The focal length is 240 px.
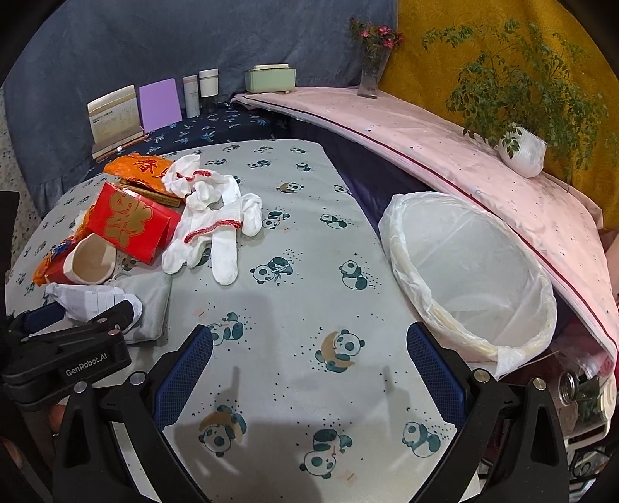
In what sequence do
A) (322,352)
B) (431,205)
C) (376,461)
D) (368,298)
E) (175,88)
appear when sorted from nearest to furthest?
(376,461) < (322,352) < (368,298) < (431,205) < (175,88)

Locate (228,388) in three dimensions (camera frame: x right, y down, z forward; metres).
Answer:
(-0.057, 0.088, 0.140)

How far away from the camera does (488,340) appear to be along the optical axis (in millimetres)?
280

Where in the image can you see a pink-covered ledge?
(425, 144)

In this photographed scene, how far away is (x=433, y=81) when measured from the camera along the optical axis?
0.741 meters

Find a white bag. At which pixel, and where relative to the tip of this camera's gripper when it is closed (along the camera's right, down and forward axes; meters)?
(471,271), offset (0.274, -0.016, 0.218)

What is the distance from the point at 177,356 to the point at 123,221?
0.183 meters

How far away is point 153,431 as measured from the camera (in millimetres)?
41

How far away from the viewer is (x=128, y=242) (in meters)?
0.186

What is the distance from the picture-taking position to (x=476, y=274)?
33.9 centimetres

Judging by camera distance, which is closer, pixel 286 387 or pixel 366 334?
pixel 286 387

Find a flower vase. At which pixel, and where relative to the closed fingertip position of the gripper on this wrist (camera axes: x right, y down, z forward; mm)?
(372, 73), offset (284, -905, 714)

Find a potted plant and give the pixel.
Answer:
(522, 151)

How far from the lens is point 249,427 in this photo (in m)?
0.123

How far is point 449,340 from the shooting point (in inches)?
6.52

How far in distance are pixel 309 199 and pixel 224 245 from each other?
13.1 centimetres

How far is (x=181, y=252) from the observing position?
0.672 feet

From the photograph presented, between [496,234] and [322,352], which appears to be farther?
[496,234]

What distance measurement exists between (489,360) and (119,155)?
0.953 metres

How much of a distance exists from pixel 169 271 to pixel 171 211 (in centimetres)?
6.2

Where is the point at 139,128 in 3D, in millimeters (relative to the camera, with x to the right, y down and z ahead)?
(-624, -477, 605)
